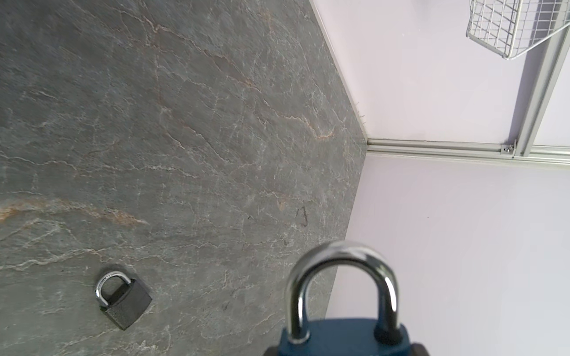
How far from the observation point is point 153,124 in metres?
0.310

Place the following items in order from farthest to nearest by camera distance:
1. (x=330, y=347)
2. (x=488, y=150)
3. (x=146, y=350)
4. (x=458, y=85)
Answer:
(x=488, y=150)
(x=458, y=85)
(x=146, y=350)
(x=330, y=347)

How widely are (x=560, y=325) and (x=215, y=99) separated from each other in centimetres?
74.2

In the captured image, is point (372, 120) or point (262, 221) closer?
point (262, 221)

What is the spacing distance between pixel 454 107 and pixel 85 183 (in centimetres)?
67.7

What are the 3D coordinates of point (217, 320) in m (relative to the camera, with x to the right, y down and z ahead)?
(-0.083, 0.173, 0.394)

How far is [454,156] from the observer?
0.730 m

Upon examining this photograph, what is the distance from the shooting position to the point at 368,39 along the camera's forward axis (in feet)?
1.900

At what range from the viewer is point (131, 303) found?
0.951ft

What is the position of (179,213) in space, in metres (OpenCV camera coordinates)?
(-0.108, 0.037, 0.338)

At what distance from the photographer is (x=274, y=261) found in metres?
0.484

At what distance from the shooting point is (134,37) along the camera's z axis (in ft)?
0.957

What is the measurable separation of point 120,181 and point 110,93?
69 mm

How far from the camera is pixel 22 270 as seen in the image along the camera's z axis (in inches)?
9.48

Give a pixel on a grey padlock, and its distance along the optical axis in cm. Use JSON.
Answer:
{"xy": [124, 299], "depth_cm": 28.4}

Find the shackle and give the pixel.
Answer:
(340, 288)

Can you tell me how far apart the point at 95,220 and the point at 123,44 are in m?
0.139

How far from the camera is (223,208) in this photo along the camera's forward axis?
388 millimetres

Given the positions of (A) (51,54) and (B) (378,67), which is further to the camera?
(B) (378,67)
